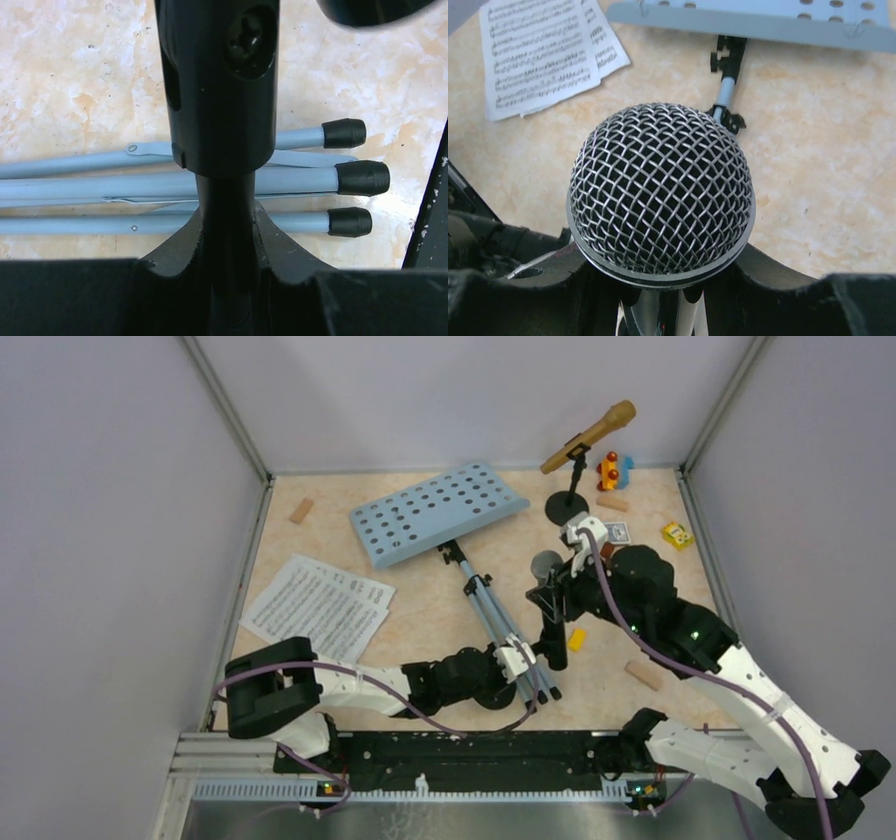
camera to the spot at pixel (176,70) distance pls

70 mm.

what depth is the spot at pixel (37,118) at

269 mm.

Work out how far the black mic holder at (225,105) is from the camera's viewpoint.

71 mm.

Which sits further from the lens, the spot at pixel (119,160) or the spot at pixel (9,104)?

The spot at pixel (9,104).

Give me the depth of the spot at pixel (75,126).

261 mm.

